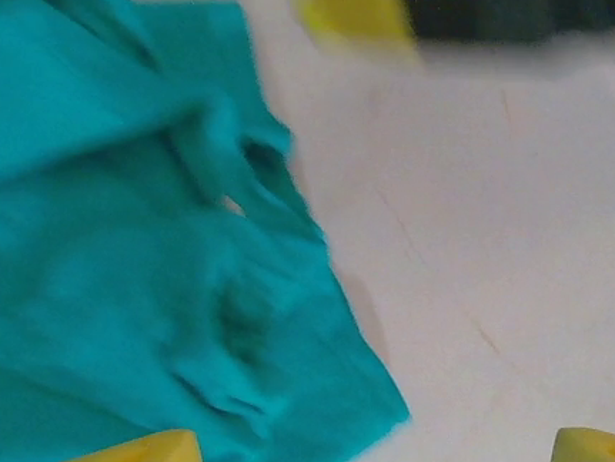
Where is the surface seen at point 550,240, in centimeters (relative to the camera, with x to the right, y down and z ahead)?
(14.9, 0.6, 33.1)

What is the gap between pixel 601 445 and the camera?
0.251 ft

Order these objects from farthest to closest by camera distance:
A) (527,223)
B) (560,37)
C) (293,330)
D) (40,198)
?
(527,223) → (293,330) → (40,198) → (560,37)

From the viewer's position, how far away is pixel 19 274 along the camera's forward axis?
0.629 ft

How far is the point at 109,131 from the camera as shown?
0.651 feet

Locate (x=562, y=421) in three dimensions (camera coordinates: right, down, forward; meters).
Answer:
(0.137, 0.102, 0.285)

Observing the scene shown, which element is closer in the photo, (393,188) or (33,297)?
(33,297)

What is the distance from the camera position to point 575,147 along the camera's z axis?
0.377 metres

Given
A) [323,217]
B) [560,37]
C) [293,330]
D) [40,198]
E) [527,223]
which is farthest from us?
[527,223]

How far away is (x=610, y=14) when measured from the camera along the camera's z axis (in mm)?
134

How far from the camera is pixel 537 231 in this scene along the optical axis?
12.95 inches

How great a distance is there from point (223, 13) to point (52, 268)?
5.64 inches

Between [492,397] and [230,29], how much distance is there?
0.219 meters

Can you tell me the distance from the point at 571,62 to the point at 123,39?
338 millimetres

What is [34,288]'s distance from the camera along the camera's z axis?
7.39 inches

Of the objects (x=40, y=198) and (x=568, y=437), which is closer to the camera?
(x=568, y=437)

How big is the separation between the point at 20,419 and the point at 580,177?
347mm

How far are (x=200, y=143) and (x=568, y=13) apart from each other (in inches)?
5.25

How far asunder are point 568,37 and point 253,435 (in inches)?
6.70

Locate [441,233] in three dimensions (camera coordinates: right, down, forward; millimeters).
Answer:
(72, 1, 296)

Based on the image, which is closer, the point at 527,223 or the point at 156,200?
the point at 156,200

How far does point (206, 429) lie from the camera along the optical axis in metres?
0.197

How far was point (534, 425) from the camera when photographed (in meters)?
0.277
